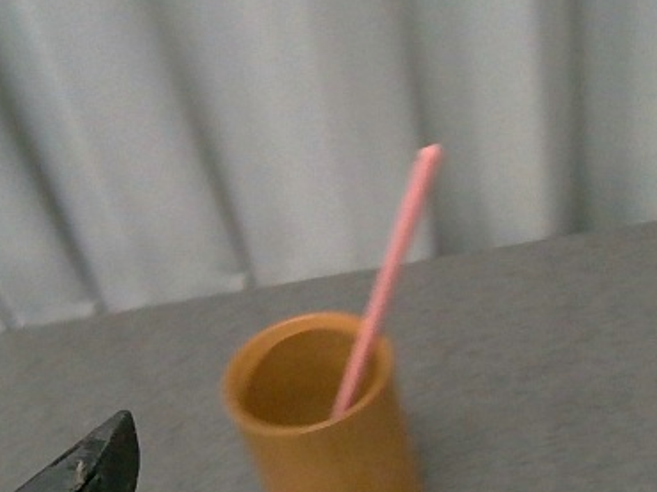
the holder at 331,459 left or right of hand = left
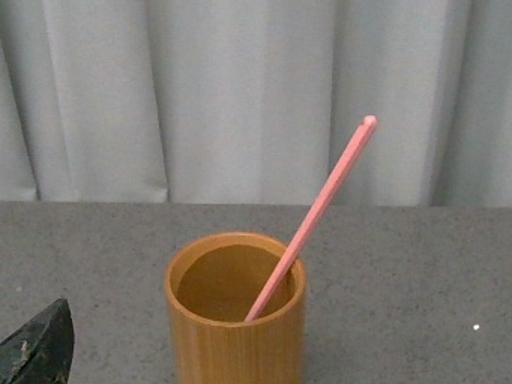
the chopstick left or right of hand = right
